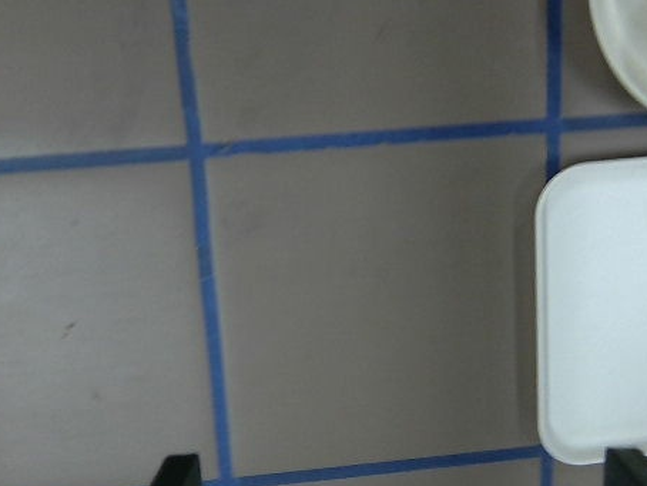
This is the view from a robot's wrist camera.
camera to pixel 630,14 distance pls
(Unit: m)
Around 0.416 m.
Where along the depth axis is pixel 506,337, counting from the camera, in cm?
47.1 cm from the camera.
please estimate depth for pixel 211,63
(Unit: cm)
It's roughly 41.8 cm from the lens.
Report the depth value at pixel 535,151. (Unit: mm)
Its depth is about 440 mm.
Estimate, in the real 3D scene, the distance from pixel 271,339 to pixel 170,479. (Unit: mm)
About 328 mm.
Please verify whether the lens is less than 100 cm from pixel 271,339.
yes
